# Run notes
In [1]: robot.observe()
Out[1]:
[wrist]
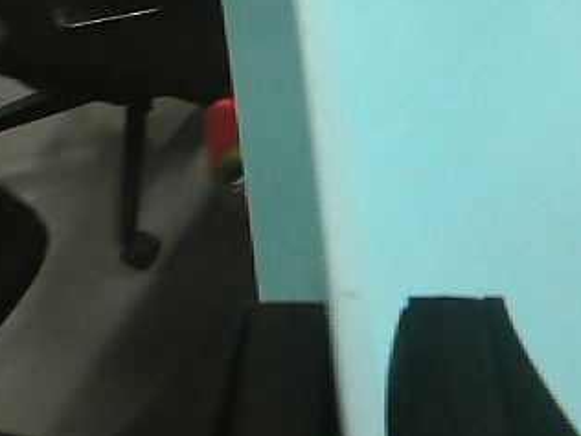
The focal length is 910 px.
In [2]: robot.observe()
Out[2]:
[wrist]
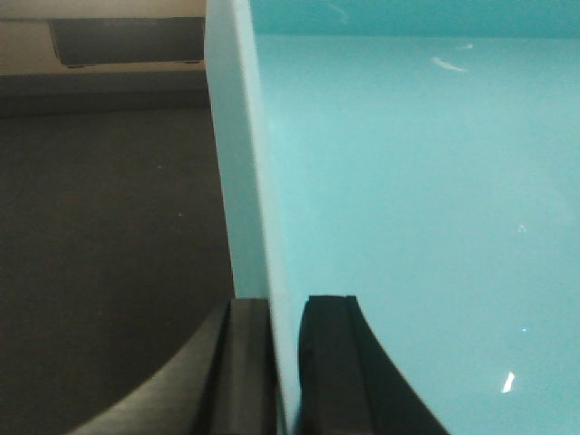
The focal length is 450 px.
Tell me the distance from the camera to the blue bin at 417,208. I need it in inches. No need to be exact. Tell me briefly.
The blue bin at 417,208 sits 9 inches from the camera.
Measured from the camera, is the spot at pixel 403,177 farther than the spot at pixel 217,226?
no
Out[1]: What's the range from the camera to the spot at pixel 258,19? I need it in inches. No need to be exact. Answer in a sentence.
The spot at pixel 258,19 appears at a camera distance of 7 inches.
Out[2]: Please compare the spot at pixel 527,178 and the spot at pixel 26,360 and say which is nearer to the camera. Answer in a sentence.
Comparing how far the spot at pixel 527,178 and the spot at pixel 26,360 are from the camera, the nearer is the spot at pixel 527,178.
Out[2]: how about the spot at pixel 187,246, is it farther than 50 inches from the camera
no
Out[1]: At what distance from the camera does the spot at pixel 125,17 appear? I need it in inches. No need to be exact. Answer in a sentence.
The distance between the camera and the spot at pixel 125,17 comes out to 48 inches.
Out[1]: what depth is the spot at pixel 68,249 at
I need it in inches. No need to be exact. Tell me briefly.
The spot at pixel 68,249 sits 63 inches from the camera.
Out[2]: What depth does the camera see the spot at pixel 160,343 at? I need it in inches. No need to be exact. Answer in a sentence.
From where the picture was taken, the spot at pixel 160,343 is about 20 inches away.
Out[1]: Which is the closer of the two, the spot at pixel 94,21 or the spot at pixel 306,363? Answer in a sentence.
The nearer to the camera, of the spot at pixel 94,21 and the spot at pixel 306,363, is the spot at pixel 306,363.
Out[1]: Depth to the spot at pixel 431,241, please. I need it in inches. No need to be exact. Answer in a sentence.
From the lens, the spot at pixel 431,241 is about 8 inches away.
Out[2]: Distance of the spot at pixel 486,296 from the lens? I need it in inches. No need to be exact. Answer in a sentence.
Measured from the camera, the spot at pixel 486,296 is 9 inches away.
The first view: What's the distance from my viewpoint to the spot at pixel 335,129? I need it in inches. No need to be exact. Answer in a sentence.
The spot at pixel 335,129 is at a depth of 5 inches.
